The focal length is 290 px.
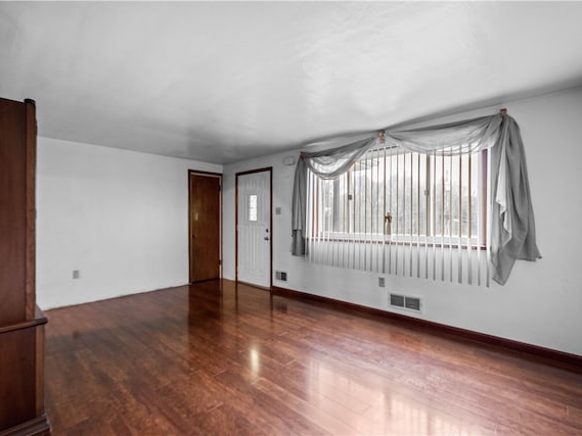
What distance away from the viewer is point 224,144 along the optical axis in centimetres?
442

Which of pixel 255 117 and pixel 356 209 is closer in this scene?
pixel 255 117

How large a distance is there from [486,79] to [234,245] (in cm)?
467

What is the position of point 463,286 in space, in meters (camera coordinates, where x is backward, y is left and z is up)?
(-3.14, -1.83, -0.73)

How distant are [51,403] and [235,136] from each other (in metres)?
3.22

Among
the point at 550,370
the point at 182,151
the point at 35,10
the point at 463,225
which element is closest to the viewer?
the point at 35,10

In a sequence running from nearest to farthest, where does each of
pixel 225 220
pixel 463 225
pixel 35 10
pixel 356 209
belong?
1. pixel 35 10
2. pixel 463 225
3. pixel 356 209
4. pixel 225 220

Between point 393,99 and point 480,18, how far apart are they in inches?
44.1

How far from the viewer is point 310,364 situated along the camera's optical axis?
254 cm

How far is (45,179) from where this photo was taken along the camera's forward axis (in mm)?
4036

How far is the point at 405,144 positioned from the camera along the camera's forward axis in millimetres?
3394

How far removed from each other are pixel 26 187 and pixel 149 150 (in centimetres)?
326

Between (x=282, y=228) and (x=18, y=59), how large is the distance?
3.68 meters

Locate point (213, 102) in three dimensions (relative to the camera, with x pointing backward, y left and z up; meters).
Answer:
(-2.85, 0.75, 1.12)

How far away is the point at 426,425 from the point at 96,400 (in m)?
2.17

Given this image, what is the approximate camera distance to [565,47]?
1.95m

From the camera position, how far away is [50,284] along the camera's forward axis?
406 centimetres

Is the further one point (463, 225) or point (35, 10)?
point (463, 225)

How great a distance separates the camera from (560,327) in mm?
2629

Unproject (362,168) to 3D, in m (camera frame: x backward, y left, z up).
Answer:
(-3.87, -0.94, 0.64)

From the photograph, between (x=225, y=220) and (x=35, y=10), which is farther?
(x=225, y=220)

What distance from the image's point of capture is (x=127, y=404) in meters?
1.97

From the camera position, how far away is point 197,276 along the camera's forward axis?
5697 millimetres
